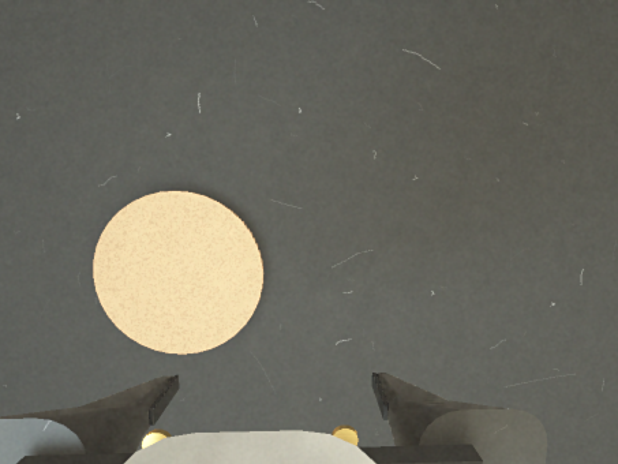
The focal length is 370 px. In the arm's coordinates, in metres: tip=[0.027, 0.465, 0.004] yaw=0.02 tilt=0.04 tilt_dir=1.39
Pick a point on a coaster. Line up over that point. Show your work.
Coaster: at (178, 272)
Where the gripper would land: (288, 314)
Offset right in the image ≈ -0.057 m
Offset up in the image ≈ 0.024 m
Image right, in the arm's axes = (cos(yaw), sin(yaw)) = (cos(0.02), sin(0.02)) = (1.000, 0.020)
Image up, in the arm's axes = (-sin(yaw), cos(yaw)) = (-0.020, 1.000)
Move = offset right × image right + offset up × image up = -0.057 × (1.000, 0.020) + 0.024 × (-0.020, 1.000) = (-0.057, 0.023) m
Goal = tip + move = (0.027, 0.465) + (-0.057, 0.023) = (-0.030, 0.488) m
Length of the move = √((-0.057)² + 0.023²) = 0.061 m
Lined up to begin with (within 0.02 m)? 0.061 ≥ 0.02, so no
